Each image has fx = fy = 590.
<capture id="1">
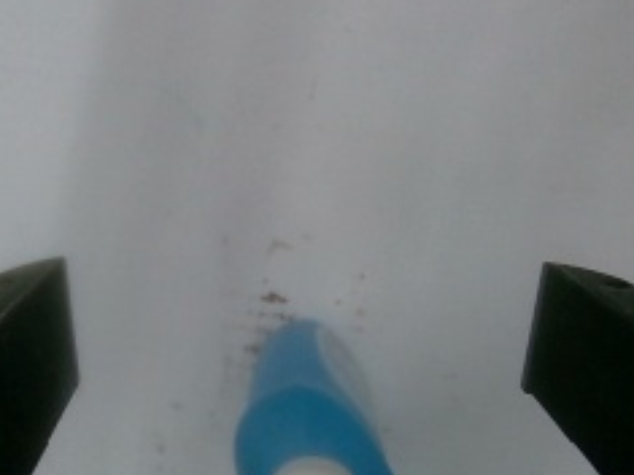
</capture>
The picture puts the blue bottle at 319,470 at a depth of 18.4 cm.
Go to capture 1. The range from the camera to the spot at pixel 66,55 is 36.3 cm.
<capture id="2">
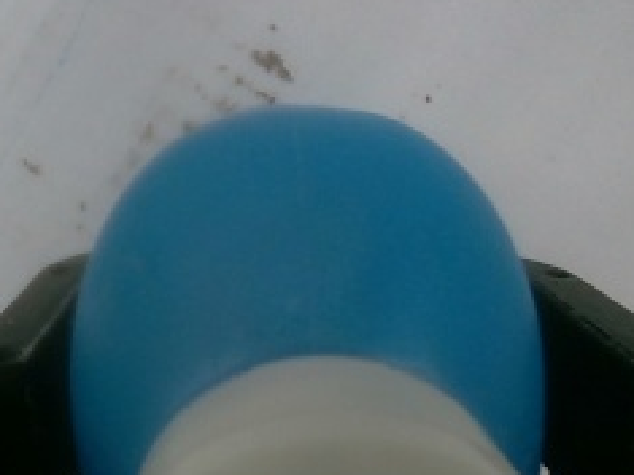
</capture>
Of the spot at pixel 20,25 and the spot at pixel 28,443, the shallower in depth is the spot at pixel 28,443.
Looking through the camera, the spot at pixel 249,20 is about 20.5 cm away.
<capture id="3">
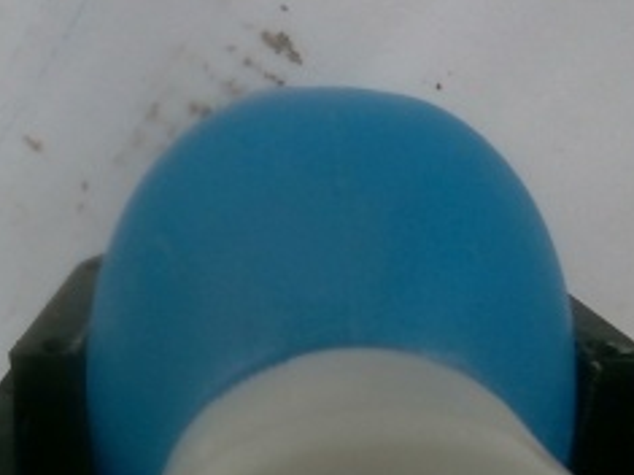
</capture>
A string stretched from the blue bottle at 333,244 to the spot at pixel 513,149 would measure 16.8 cm.
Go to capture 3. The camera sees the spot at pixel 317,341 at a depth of 6.5 cm.
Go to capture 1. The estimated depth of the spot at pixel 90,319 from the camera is 36.6 cm.
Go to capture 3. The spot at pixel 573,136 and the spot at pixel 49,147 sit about 18.7 cm from each other.
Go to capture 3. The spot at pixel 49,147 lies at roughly 20.3 cm from the camera.
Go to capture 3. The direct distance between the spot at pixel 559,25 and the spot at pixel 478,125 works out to 4.1 cm.
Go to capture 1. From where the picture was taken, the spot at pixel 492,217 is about 36.7 cm away.
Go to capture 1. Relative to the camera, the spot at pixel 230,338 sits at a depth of 36.7 cm.
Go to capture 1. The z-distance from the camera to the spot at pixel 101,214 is 36.5 cm.
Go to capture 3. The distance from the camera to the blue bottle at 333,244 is 7.0 cm.
